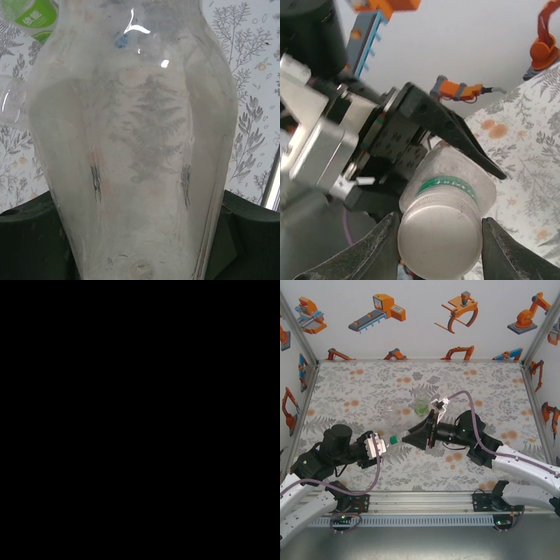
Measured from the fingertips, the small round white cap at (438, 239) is 16 millimeters away.
